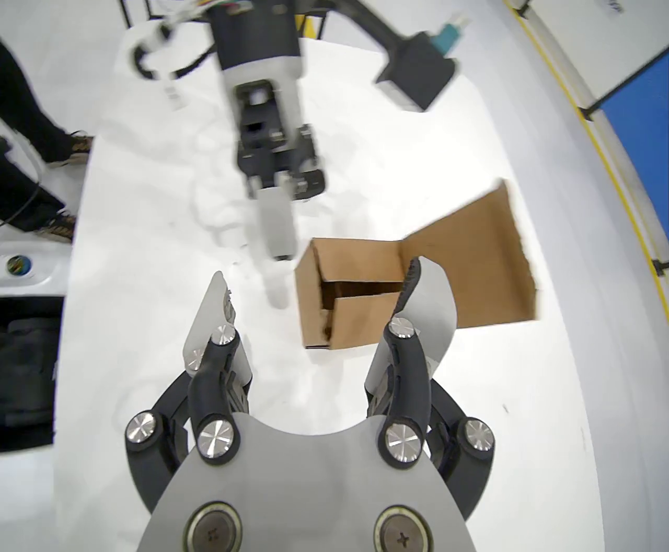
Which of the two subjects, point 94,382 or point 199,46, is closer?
point 94,382

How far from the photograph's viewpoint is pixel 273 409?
232mm

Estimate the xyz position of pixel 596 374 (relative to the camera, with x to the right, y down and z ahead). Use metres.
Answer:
(1.339, 0.488, 1.164)

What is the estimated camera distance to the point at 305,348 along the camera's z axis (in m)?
0.252

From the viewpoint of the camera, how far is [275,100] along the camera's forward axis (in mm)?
147

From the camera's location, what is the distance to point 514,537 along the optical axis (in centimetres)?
25.2

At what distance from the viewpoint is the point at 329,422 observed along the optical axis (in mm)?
241

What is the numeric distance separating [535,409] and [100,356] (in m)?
0.469

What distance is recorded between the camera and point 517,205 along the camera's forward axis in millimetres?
395

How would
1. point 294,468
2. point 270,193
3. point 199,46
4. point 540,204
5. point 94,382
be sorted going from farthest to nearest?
point 540,204 → point 199,46 → point 94,382 → point 270,193 → point 294,468

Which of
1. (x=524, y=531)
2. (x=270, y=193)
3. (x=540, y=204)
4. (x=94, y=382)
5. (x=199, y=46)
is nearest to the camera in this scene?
(x=270, y=193)

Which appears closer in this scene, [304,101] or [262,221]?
[262,221]

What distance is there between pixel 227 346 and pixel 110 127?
335mm

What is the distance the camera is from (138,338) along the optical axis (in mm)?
221

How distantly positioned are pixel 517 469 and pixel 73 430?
43.6 cm

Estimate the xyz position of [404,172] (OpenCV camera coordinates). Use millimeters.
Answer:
(112, -142, 355)

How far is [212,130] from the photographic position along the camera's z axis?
11.80 inches

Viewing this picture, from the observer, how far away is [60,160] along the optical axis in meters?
0.770

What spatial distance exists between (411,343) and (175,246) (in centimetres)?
24.9

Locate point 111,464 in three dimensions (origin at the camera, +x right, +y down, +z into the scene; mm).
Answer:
(-167, 149, 192)

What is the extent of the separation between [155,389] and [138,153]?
0.791 feet

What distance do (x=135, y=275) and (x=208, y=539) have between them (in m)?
0.248

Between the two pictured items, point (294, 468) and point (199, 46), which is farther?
point (199, 46)
